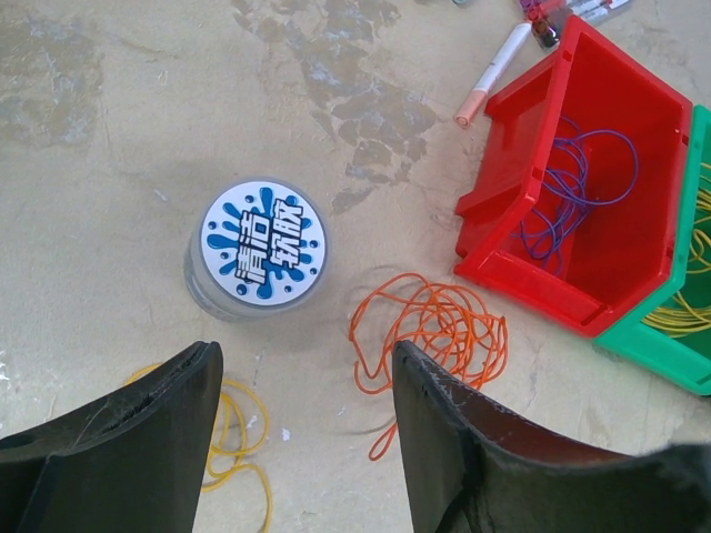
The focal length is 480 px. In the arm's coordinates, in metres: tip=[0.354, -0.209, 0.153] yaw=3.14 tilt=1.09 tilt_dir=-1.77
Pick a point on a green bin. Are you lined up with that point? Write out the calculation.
Green bin: at (704, 360)
Going straight down, the gripper lands at: (231, 363)
Error right in the image ≈ 0.337 m
Error up in the image ≈ 0.005 m
Image right, in the arm's axes = (cos(yaw), sin(yaw)) = (cos(3.14), sin(3.14)) = (-1.000, 0.002)
Image up, in the arm's axes = (-sin(yaw), cos(yaw)) = (-0.002, -1.000)
Move = error right × image right + error up × image up = 0.337 × (-1.000, 0.002) + 0.005 × (-0.002, -1.000) = (-0.337, -0.004) m
New position = tip + move = (0.354, -0.209) + (-0.337, -0.004) = (0.017, -0.213) m
Length of the move = √((-0.337)² + (-0.004)²) = 0.337 m
Lined up (within 0.02 m)? 0.337 ≥ 0.02, so no
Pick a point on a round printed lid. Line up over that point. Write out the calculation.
Round printed lid: at (262, 238)
Going straight down, the gripper lands at: (231, 363)
Error right in the image ≈ 0.000 m
Error up in the image ≈ 0.055 m
Image right, in the arm's axes = (cos(yaw), sin(yaw)) = (cos(3.14), sin(3.14)) = (-1.000, 0.002)
Image up, in the arm's axes = (-sin(yaw), cos(yaw)) = (-0.002, -1.000)
Move = error right × image right + error up × image up = 0.000 × (-1.000, 0.002) + 0.055 × (-0.002, -1.000) = (0.000, -0.055) m
New position = tip + move = (0.354, -0.209) + (0.000, -0.055) = (0.354, -0.264) m
Length of the move = √(0.000² + (-0.055)²) = 0.055 m
Lined up before moving (within 0.02 m)? 0.055 ≥ 0.02, so no
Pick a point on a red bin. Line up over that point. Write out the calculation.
Red bin: at (587, 86)
Going straight down, the gripper lands at: (231, 363)
Error right in the image ≈ 0.236 m
Error up in the image ≈ 0.198 m
Image right, in the arm's axes = (cos(yaw), sin(yaw)) = (cos(3.14), sin(3.14)) = (-1.000, 0.002)
Image up, in the arm's axes = (-sin(yaw), cos(yaw)) = (-0.002, -1.000)
Move = error right × image right + error up × image up = 0.236 × (-1.000, 0.002) + 0.198 × (-0.002, -1.000) = (-0.236, -0.198) m
New position = tip + move = (0.354, -0.209) + (-0.236, -0.198) = (0.118, -0.407) m
Length of the move = √((-0.236)² + (-0.198)²) = 0.308 m
Lined up before moving (within 0.02 m)? 0.308 ≥ 0.02, so no
